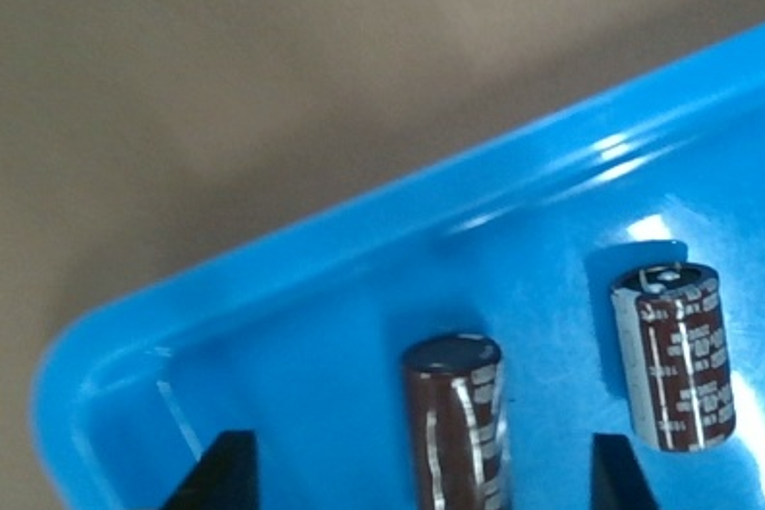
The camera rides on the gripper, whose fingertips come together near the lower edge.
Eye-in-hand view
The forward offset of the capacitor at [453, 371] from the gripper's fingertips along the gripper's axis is 3.4 cm.
